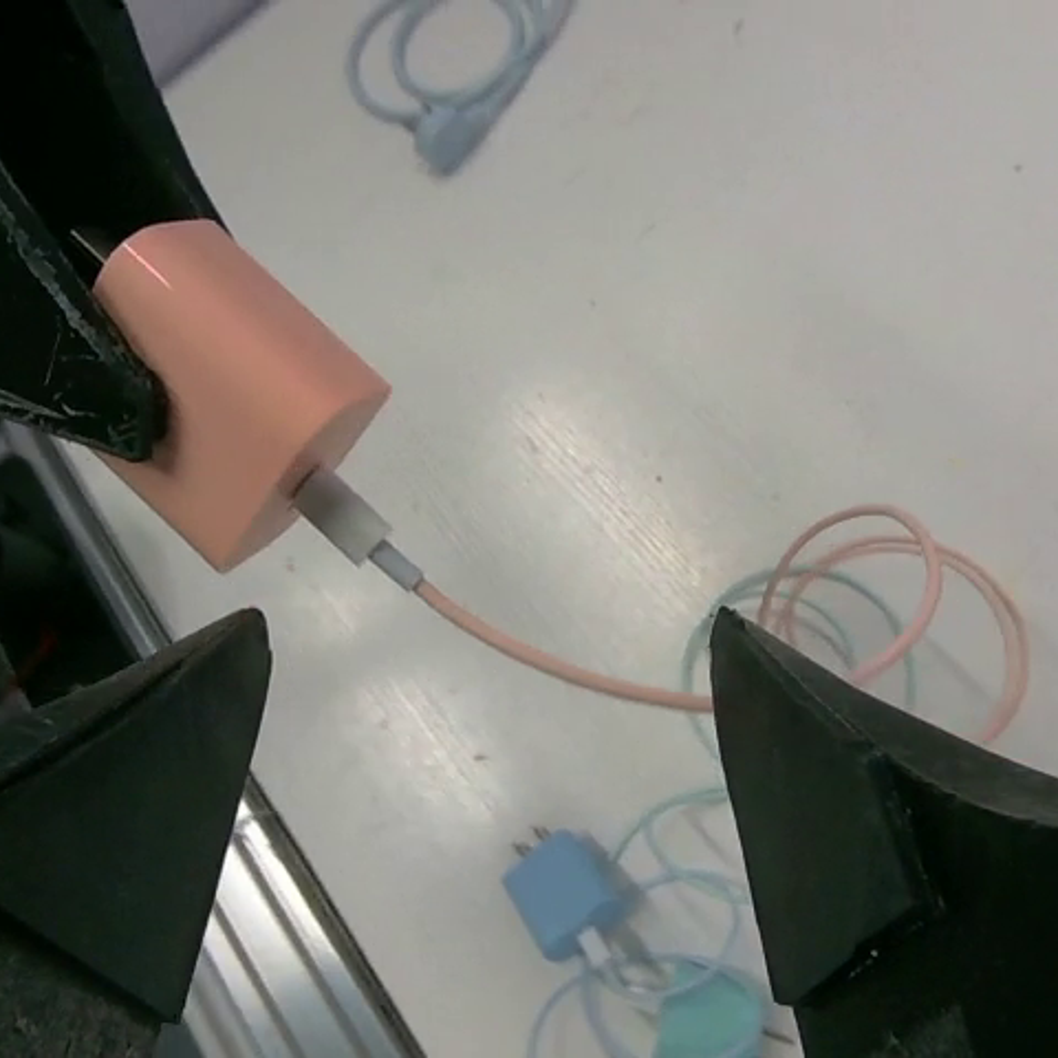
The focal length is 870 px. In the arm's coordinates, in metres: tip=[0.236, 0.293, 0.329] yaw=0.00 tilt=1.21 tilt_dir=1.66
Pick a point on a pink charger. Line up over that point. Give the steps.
Pink charger: pixel (274, 397)
Spot straight below the gripper: (668, 752)
Gap right in the image ~ -0.025 m
Gap up in the image ~ 0.032 m
Image right, in the arm's axes = (cos(yaw), sin(yaw)) = (cos(0.00), sin(0.00)) = (1.000, 0.000)
Image up, in the arm's axes = (-sin(yaw), cos(yaw)) = (0.000, 1.000)
Move = gap right * image right + gap up * image up = -0.025 * (1.000, 0.000) + 0.032 * (0.000, 1.000) = (-0.025, 0.032) m
Target = tip + move = (0.236, 0.293) + (-0.025, 0.032) = (0.211, 0.325) m
Distance to move = sqrt((-0.025)**2 + 0.032**2) = 0.041 m
Lined up already (within 0.02 m)? 0.041 >= 0.02, so no
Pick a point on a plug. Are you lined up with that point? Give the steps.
Plug: pixel (565, 893)
Spot straight below the gripper: (668, 752)
Gap right in the image ~ -0.048 m
Gap up in the image ~ -0.066 m
Image right, in the arm's axes = (cos(yaw), sin(yaw)) = (cos(0.00), sin(0.00)) = (1.000, 0.000)
Image up, in the arm's axes = (-sin(yaw), cos(yaw)) = (0.000, 1.000)
Move = gap right * image right + gap up * image up = -0.048 * (1.000, 0.000) + (-0.066) * (0.000, 1.000) = (-0.048, -0.066) m
Target = tip + move = (0.236, 0.293) + (-0.048, -0.066) = (0.188, 0.227) m
Distance to move = sqrt((-0.048)**2 + (-0.066)**2) = 0.082 m
Lined up (within 0.02 m)? 0.082 >= 0.02, so no
